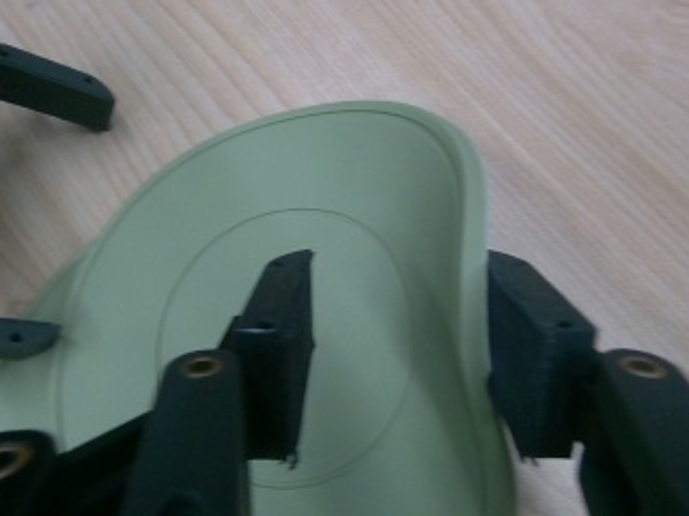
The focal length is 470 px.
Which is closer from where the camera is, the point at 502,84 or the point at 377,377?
the point at 377,377

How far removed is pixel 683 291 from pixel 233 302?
0.456 ft

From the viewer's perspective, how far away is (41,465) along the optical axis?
5.6 cm

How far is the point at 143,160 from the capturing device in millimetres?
195

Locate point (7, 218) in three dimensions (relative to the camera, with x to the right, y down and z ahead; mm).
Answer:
(-142, -17, 199)

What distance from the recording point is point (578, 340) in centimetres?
6.9

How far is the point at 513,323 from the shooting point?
0.080m

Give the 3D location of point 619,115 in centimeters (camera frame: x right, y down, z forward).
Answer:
(9.7, -5.1, 16.2)

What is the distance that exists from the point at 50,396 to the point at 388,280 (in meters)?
0.115

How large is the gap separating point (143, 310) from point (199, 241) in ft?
0.095

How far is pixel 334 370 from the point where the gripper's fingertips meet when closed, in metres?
0.029

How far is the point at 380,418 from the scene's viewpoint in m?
0.112

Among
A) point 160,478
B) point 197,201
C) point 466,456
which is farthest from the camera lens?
point 197,201

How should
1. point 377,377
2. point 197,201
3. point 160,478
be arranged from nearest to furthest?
point 160,478 < point 377,377 < point 197,201

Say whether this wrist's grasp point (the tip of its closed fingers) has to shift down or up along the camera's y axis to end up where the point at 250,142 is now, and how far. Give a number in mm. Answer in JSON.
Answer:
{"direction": "up", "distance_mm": 48}

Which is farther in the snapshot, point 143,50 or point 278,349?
point 143,50

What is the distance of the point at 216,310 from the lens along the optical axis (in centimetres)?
14.7

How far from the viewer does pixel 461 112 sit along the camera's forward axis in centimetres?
17.4

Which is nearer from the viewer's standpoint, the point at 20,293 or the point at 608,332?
the point at 608,332

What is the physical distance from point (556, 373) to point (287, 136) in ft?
0.403

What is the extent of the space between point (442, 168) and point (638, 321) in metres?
0.079

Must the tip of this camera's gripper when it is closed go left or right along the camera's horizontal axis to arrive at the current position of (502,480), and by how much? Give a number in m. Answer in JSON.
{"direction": "right", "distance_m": 0.019}

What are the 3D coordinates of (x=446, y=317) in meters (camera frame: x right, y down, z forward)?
(0.024, 0.014, 0.109)

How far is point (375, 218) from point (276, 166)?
4.5 cm

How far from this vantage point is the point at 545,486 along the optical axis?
5.18 inches

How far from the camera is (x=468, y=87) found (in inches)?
6.99

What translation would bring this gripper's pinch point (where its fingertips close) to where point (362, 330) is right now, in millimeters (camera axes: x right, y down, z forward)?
(-6, 13, 13)
